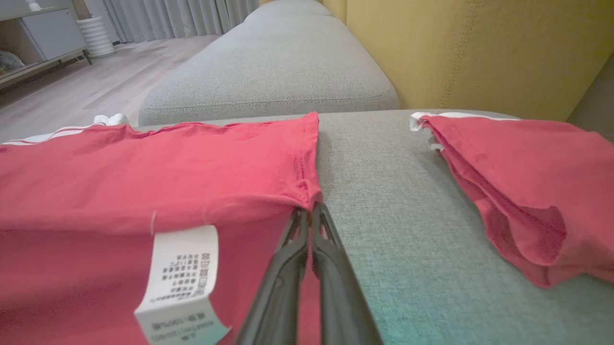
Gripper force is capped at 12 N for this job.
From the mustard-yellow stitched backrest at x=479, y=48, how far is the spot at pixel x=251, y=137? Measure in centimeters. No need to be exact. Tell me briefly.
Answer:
Looks like 39 centimeters.
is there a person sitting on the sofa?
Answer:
No, nobody is sitting on it.
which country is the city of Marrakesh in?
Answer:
Marrakesh is in Morocco.
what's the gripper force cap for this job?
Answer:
The cap is 12 N.
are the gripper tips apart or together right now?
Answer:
together, nearly closed
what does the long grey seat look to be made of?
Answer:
It looks like it's covered in woven fabric.
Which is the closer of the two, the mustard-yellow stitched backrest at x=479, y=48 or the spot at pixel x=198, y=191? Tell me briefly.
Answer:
Going with the spot at pixel x=198, y=191.
